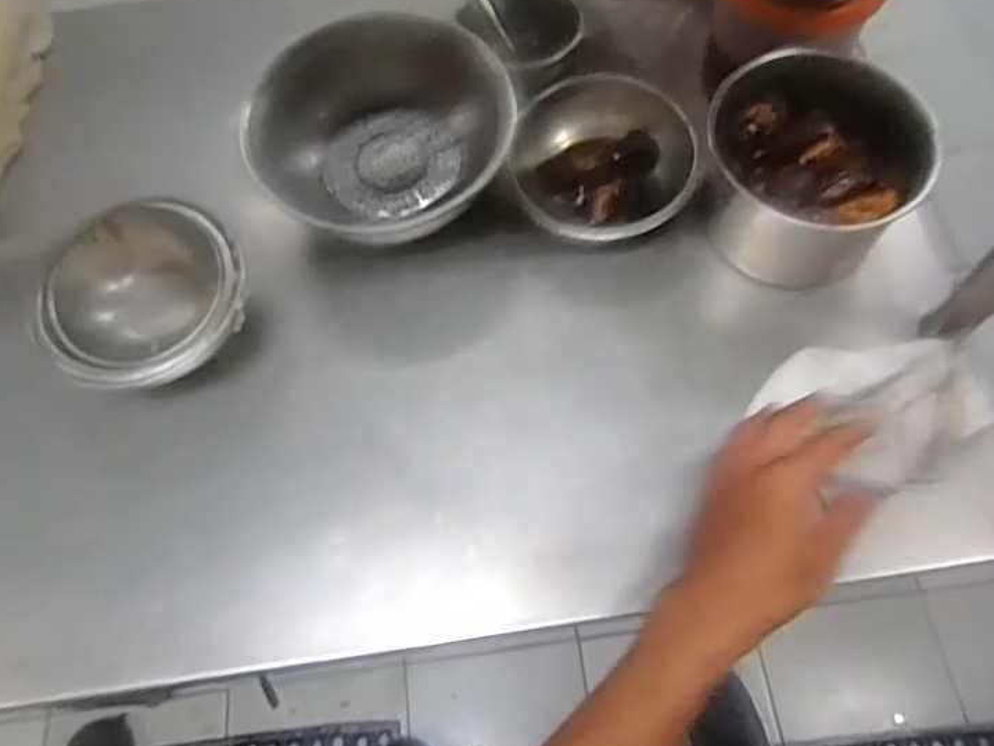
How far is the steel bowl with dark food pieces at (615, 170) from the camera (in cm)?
69.5
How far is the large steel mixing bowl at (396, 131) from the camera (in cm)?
69.4
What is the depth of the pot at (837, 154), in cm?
65.8
